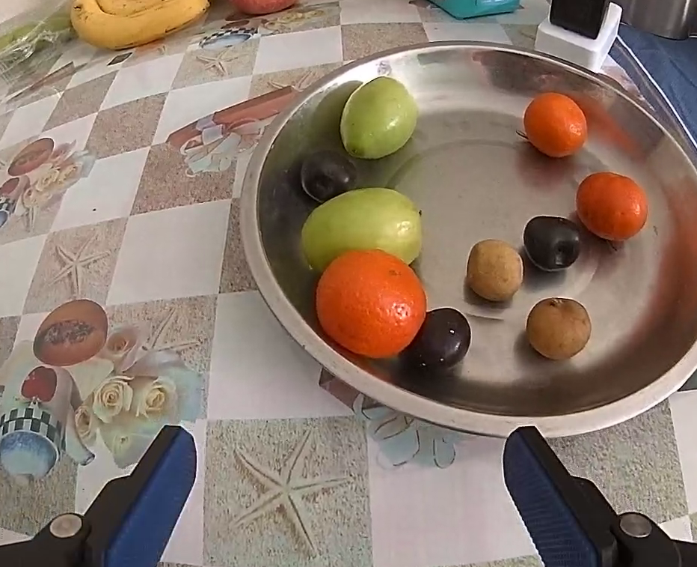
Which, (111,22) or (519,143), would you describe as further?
(111,22)

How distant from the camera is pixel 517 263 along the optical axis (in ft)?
0.584

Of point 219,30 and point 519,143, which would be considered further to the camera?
point 219,30

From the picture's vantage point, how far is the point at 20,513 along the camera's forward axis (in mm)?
158

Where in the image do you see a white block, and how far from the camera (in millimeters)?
[573, 45], 258 millimeters

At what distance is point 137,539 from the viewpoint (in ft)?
0.235

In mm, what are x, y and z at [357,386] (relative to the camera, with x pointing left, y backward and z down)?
(-3, -146, 33)

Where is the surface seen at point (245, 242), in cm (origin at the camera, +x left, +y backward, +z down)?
(4.2, -18.4, -1.7)

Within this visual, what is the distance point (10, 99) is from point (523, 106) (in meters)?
0.503

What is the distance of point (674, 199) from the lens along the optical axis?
192mm

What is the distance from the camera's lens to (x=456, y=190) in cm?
22.8

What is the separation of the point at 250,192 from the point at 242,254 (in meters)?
0.035

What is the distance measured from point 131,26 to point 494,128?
342mm

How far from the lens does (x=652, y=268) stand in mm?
189

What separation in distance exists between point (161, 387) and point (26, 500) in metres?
0.095

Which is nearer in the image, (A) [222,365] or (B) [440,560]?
(B) [440,560]

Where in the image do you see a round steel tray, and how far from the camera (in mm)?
(678,155), 190 mm

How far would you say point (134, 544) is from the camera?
0.070 metres

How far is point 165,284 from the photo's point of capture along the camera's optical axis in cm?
21.6
